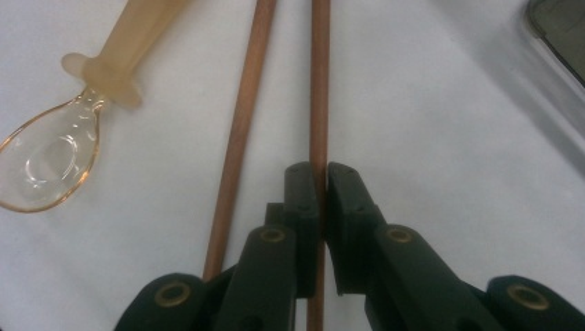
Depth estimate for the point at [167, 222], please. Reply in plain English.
The point at [167, 222] lies at roughly 12.1 centimetres from the camera.

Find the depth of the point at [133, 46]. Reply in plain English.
Measured from the camera, the point at [133, 46] is 11.1 centimetres away.

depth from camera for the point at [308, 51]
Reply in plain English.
The z-distance from the camera to the point at [308, 51] is 12.3 centimetres.

